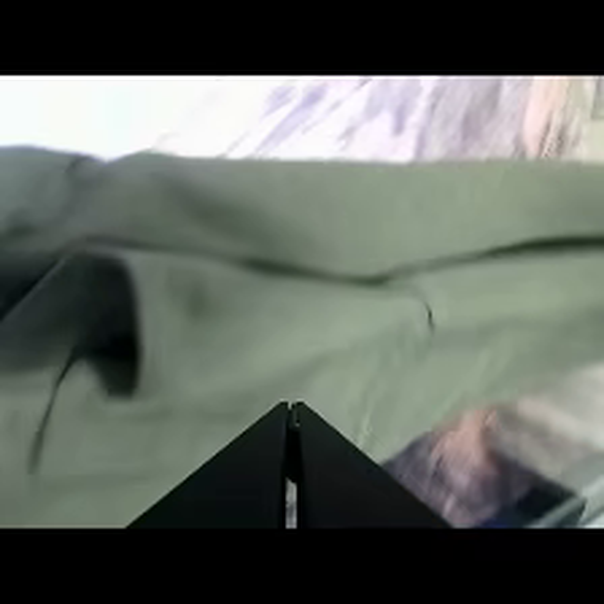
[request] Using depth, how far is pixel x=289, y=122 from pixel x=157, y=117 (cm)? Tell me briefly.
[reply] Roughly 7 cm.
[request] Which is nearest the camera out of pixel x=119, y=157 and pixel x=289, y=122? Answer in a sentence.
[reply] It's pixel x=119, y=157.
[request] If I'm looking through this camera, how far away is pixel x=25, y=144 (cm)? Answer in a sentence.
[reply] It's about 23 cm away.
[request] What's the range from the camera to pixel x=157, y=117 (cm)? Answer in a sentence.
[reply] Pixel x=157, y=117 sits about 26 cm away.
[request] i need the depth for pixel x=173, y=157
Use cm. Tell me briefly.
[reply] 26 cm.
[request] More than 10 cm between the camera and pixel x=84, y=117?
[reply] Yes
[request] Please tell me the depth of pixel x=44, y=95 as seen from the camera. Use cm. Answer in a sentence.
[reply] That's 23 cm.
